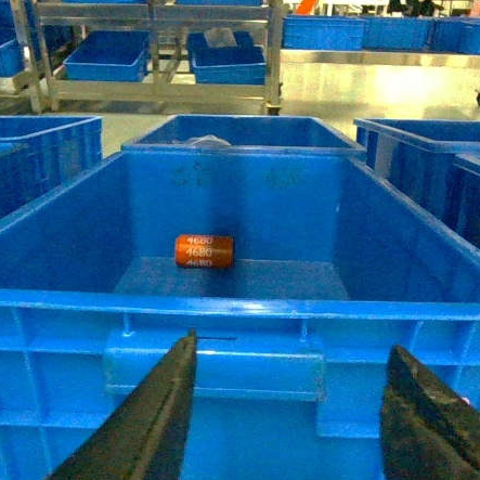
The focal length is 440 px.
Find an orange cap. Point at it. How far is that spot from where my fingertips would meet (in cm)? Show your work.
Where the fingertips would meet: at (273, 348), depth ≈ 10.1 cm
Orange cap: at (195, 250), depth ≈ 60.1 cm
Ahead = object depth - fingertip depth = 60.1 - 10.1 = 50.0 cm
Right of the fingertips ≈ -6.3 cm
Down from the fingertips ≈ -2.1 cm
Distance = √(ahead² + right² + down²) = √(50.0² + (-6.3)² + (-2.1)²) = 50.4 cm
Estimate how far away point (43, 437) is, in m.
0.239
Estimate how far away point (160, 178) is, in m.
0.605
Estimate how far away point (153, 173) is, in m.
0.602
